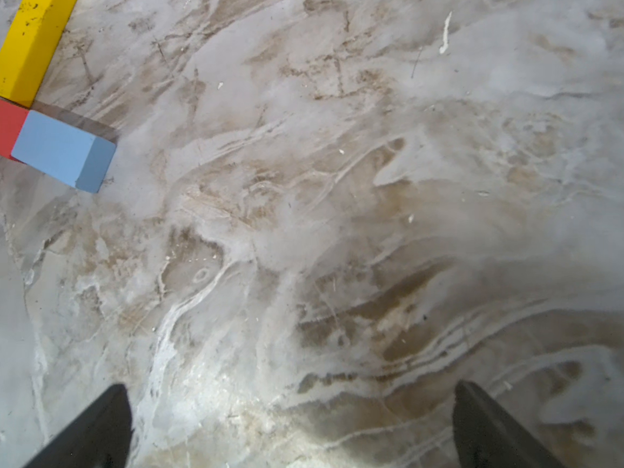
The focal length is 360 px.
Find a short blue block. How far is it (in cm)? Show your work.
Pixel: (58, 149)
Endpoints: (53, 176), (73, 127)
Apparent span = sqrt((73 - 53)^2 + (176 - 127)^2) = 53 px
Real span: about 2.7 cm
Depth = focal length * real span / apparent span = 360 * 2.7 / 53 = 18.3 cm
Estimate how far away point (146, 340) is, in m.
0.18
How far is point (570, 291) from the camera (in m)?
0.12
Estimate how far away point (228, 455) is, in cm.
15.2
